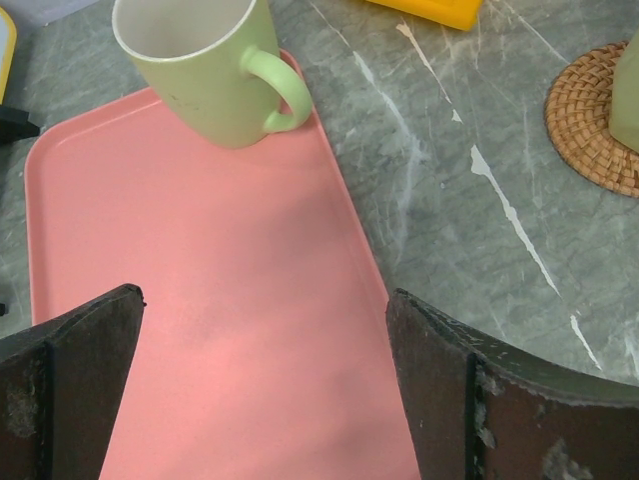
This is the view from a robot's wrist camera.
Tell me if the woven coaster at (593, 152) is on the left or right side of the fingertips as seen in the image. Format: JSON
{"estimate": "right"}

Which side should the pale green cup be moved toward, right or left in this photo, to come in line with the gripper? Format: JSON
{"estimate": "right"}

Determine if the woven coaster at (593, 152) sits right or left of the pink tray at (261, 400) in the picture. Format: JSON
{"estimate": "right"}

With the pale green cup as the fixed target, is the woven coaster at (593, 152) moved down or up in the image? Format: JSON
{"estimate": "up"}

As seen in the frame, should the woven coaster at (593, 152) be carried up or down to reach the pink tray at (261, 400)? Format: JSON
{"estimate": "down"}

